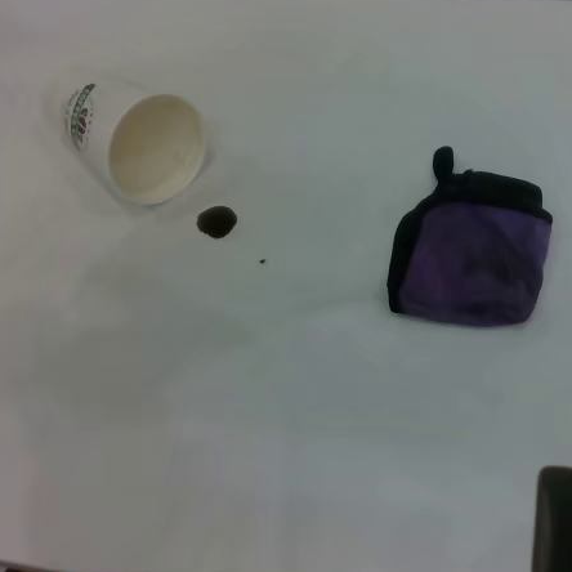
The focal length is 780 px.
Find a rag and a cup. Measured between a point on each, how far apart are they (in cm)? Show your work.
Rag: pixel (472, 255), depth ≈ 56.0 cm
Cup: pixel (138, 143), depth ≈ 61.6 cm
Difference across the image ≈ 27.1 cm
Depth difference = 61.6 - 56.0 = 5.6 cm
Straight-line distance = √(difference across the image² + depth difference²) = √(27.1² + 5.6²) = 27.7 cm
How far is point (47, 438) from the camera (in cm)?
51.9
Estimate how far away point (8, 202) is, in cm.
63.3
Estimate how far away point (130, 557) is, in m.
0.474
